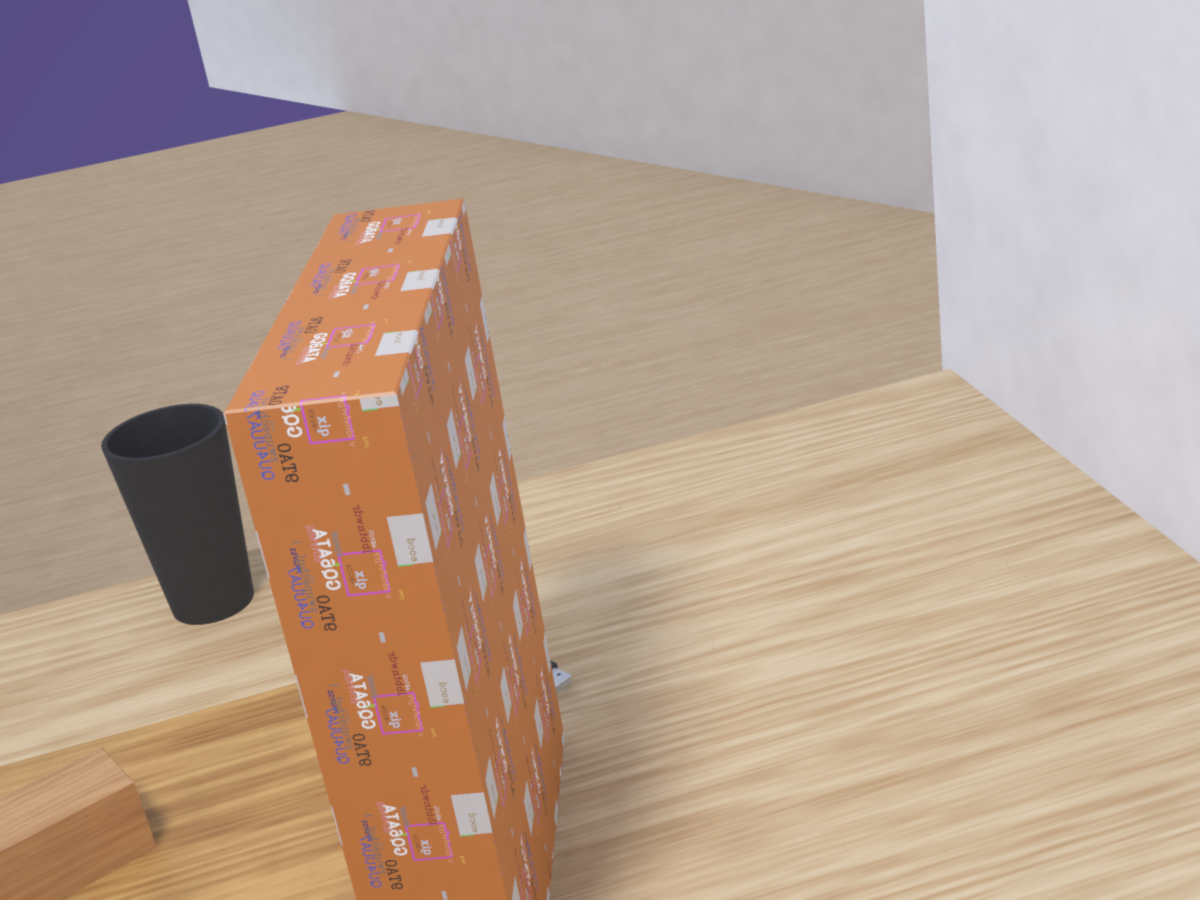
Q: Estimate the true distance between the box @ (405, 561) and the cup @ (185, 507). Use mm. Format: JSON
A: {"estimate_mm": 392}
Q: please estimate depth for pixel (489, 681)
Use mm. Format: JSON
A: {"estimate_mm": 596}
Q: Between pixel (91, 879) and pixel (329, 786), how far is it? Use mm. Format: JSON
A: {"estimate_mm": 226}
